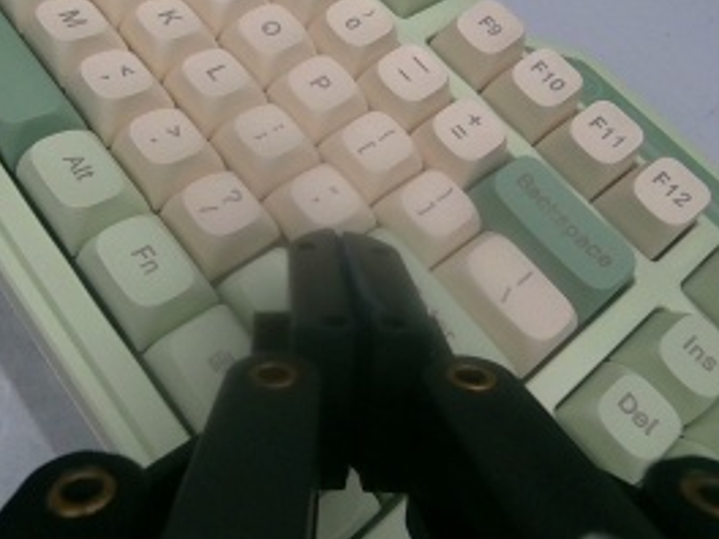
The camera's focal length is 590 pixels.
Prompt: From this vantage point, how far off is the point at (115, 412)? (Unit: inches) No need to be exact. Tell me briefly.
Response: The depth of the point at (115, 412) is 4 inches.

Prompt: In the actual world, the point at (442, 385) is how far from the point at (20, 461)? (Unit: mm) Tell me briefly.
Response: The point at (442, 385) and the point at (20, 461) sit about 85 millimeters from each other.

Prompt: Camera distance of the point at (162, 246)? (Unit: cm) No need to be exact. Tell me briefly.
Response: The range from the camera to the point at (162, 246) is 10 centimeters.

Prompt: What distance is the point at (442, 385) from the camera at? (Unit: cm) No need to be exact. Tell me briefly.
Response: The z-distance from the camera to the point at (442, 385) is 7 centimeters.

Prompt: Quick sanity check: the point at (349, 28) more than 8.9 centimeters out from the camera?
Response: Yes.

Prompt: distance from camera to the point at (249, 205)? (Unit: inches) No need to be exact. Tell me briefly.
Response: The estimated depth of the point at (249, 205) from the camera is 4 inches.

